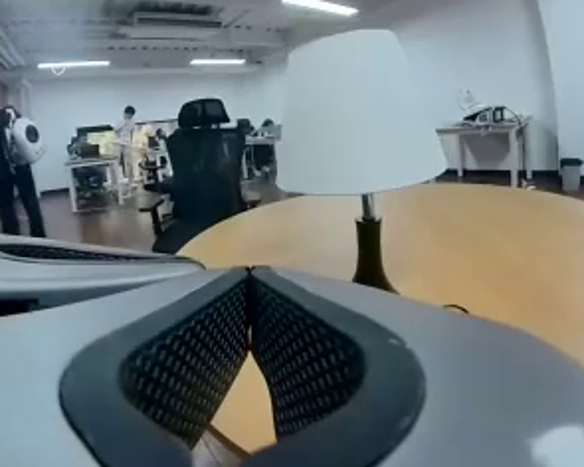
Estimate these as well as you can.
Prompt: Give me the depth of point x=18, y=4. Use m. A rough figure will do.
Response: Somewhere near 2.0 m.

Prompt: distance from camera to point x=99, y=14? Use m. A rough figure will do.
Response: That's 2.9 m.

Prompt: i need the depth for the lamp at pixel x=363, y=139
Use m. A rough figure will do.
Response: 0.3 m or so.

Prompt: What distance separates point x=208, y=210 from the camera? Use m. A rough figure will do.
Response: 1.8 m from the camera.

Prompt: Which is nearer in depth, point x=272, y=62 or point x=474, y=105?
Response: Point x=474, y=105.

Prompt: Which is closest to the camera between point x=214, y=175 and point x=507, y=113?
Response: The nearer one is point x=214, y=175.

